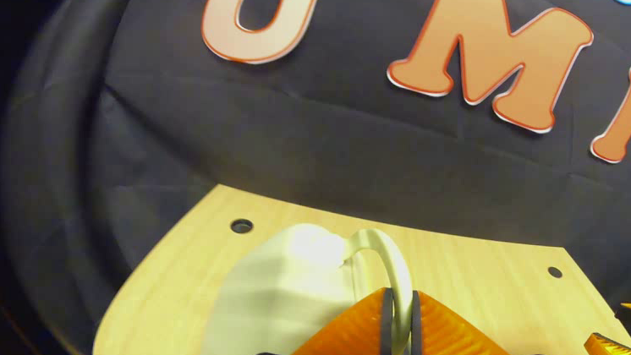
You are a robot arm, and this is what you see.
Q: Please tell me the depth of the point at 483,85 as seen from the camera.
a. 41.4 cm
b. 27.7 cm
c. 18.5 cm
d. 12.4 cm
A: a
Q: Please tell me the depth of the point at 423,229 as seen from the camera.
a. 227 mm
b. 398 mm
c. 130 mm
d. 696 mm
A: d
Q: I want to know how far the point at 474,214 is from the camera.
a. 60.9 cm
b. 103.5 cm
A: a
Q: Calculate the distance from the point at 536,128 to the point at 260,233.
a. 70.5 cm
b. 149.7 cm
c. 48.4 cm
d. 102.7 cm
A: a
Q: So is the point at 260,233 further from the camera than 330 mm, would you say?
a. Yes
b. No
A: a
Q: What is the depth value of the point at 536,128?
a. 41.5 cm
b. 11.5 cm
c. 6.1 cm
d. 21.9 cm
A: a
